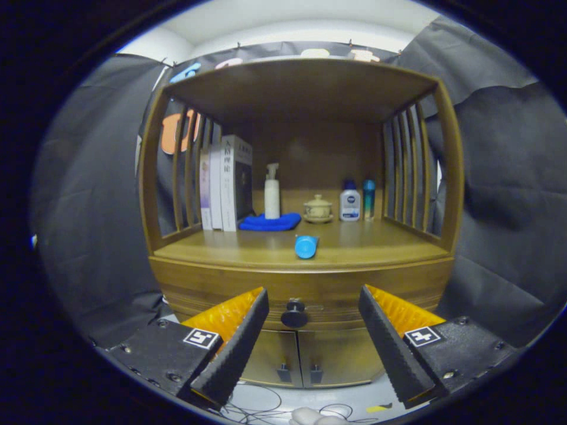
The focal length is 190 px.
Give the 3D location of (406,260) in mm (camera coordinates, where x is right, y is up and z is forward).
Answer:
(178, -81, 229)

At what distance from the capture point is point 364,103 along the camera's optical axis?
36.7 centimetres

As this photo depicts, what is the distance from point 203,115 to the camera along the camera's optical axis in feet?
1.405

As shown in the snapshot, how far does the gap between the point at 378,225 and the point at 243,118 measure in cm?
53.6

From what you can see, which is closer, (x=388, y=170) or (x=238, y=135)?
(x=388, y=170)

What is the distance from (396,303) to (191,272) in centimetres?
28.4

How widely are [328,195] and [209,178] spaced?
0.348 metres

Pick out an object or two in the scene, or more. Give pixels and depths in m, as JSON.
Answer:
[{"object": "blue cloth", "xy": [269, 222], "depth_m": 0.460}, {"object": "cabinet", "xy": [179, 283], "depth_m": 0.273}, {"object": "drawer", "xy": [309, 292], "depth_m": 0.244}, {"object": "wooden countertop", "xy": [214, 251], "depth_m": 0.314}, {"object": "pump bottle", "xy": [271, 192], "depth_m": 0.544}, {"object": "blue tube", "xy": [306, 246], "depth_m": 0.268}]

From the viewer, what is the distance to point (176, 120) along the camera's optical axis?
33.60 inches

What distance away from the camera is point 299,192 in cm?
57.7

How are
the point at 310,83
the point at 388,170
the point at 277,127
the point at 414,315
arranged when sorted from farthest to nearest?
the point at 277,127
the point at 388,170
the point at 310,83
the point at 414,315

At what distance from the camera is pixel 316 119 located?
52.0 centimetres

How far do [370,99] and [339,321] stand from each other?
21.05 inches

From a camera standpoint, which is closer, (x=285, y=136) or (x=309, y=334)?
(x=309, y=334)

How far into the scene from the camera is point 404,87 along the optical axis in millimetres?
238

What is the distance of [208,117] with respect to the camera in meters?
0.446

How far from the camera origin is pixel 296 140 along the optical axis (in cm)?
55.2

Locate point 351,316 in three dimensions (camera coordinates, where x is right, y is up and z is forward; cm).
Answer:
(9.9, -18.9, 24.2)
